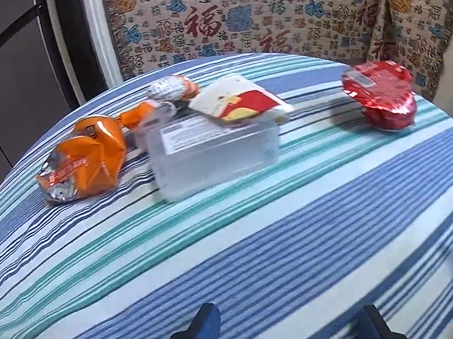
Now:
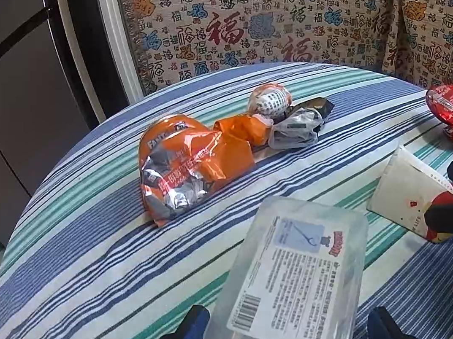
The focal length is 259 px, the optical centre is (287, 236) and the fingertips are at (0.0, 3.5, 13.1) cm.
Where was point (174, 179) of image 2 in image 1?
[61, 176]
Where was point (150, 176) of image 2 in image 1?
[44, 171]
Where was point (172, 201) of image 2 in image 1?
[54, 193]
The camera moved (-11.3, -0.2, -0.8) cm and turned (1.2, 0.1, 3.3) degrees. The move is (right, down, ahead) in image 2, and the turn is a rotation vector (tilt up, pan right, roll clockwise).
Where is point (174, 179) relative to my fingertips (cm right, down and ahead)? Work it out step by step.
Match in image 1: (61, 176)
Lens distortion: too large to triangulate
Depth ~ 15.7 cm
Right of the camera ~ -7.5 cm
Down from the camera ~ -3.8 cm
From the fingertips = (right, down, depth) - fingertips = (-7.5, -3.8, 15.7) - (0.0, 3.5, 13.1) = (-7.5, -7.3, 2.6) cm
If I closed now, would that point be between the fingertips? no
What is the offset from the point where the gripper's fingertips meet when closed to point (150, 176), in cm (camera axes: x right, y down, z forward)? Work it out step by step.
Match in image 1: (44, 171)
Lens distortion: too large to triangulate
Depth ~ 14.8 cm
Right of the camera ~ -8.9 cm
Down from the camera ~ -3.9 cm
From the fingertips = (right, down, depth) - fingertips = (-8.9, -3.9, 14.8) - (0.0, 3.5, 13.1) = (-8.9, -7.4, 1.7) cm
If I closed now, would that point be between the fingertips? no
